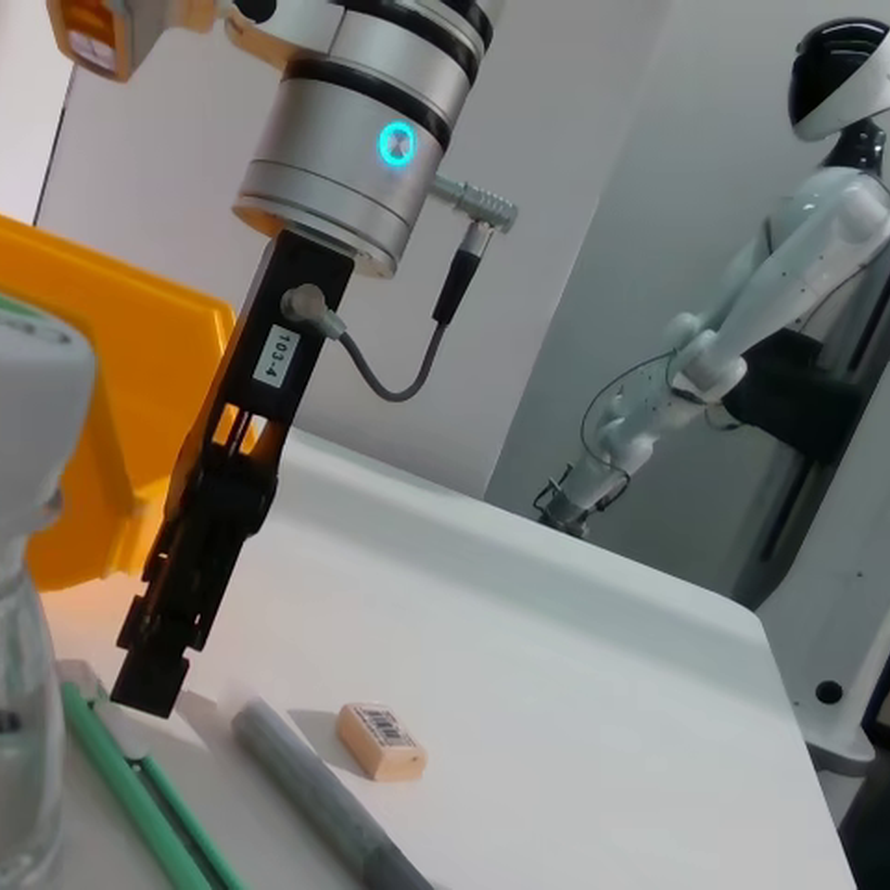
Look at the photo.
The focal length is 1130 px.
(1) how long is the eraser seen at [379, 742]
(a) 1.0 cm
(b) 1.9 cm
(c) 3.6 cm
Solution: (c) 3.6 cm
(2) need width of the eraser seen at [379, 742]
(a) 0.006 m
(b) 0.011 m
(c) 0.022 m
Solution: (c) 0.022 m
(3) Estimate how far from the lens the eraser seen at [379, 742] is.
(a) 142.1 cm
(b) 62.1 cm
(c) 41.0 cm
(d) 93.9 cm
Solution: (c) 41.0 cm
